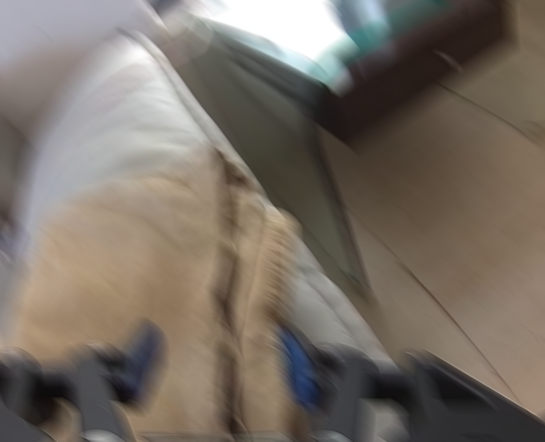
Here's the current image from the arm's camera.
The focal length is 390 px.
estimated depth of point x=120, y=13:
648 millimeters
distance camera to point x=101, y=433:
55 millimeters
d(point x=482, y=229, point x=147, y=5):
800 millimeters
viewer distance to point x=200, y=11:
758 millimeters
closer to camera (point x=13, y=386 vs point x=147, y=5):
Point x=13, y=386
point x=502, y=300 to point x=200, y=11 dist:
827 millimeters
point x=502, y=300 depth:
576 millimeters
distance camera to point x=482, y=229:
674 millimeters
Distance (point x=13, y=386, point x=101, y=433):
25 millimeters
